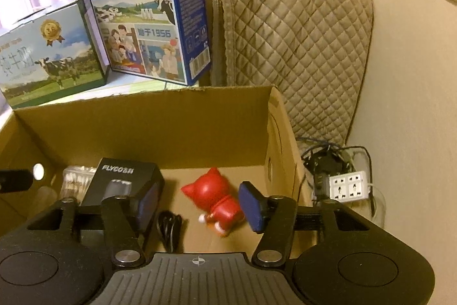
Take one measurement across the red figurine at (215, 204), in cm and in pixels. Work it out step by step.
True span ≈ 6.8 cm
Opposite edges: (199, 177), (230, 230)
Span in the image = √((230 − 199)² + (230 − 177)²) = 61 px
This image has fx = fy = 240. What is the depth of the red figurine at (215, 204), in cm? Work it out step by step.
Distance = focal length × true span ÷ span in the image = 240 × 6.8 ÷ 61 = 26.8 cm
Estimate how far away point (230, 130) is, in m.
0.270
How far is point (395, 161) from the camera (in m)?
0.462
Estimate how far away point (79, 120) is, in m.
0.266
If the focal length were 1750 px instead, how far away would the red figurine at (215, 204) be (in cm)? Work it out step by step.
Distance = focal length × true span ÷ span in the image = 1750 × 6.8 ÷ 61 = 195.1 cm
